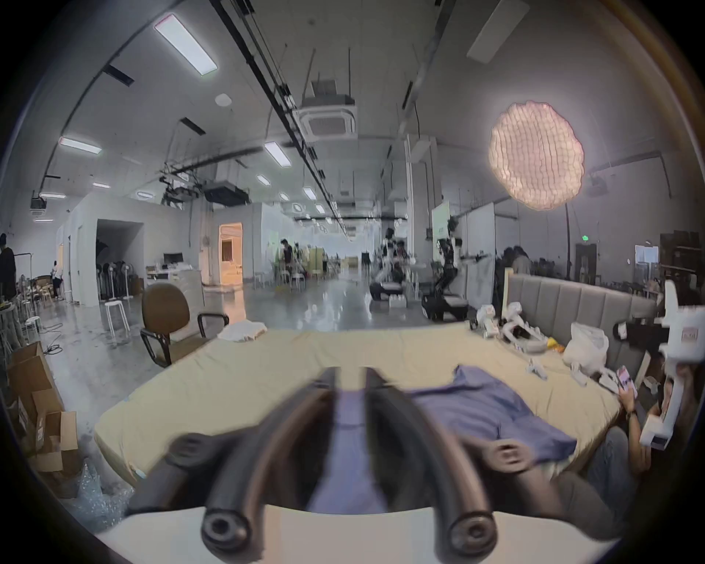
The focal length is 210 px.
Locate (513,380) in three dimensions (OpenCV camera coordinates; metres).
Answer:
(0.621, 0.379, 0.592)

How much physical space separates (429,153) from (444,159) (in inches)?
49.88

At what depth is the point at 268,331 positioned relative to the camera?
122.9 centimetres

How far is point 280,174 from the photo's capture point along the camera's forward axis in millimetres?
7091

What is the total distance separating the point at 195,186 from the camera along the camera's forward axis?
522.1 centimetres

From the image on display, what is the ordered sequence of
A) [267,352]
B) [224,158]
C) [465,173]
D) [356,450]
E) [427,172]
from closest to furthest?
[356,450] → [267,352] → [224,158] → [427,172] → [465,173]

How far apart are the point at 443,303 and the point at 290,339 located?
2.352m

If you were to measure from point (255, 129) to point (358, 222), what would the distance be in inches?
198.95

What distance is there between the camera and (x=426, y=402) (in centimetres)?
56.8

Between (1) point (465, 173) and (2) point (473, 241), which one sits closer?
(2) point (473, 241)

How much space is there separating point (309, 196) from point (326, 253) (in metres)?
2.408

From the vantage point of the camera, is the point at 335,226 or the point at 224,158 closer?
the point at 224,158

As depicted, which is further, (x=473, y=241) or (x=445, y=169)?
(x=445, y=169)

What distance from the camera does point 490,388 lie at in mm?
572

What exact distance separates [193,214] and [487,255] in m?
8.743

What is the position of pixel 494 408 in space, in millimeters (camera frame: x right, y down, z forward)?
(443, 394, 477)

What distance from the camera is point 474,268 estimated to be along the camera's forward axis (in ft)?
10.747

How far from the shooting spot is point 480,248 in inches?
117.63

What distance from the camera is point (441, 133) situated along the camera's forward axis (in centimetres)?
531.3

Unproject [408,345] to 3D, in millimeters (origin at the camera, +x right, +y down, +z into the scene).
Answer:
(287, 328, 1030)

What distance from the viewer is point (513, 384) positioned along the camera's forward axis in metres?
0.570

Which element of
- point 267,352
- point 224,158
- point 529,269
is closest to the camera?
point 267,352

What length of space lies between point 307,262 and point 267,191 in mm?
3426
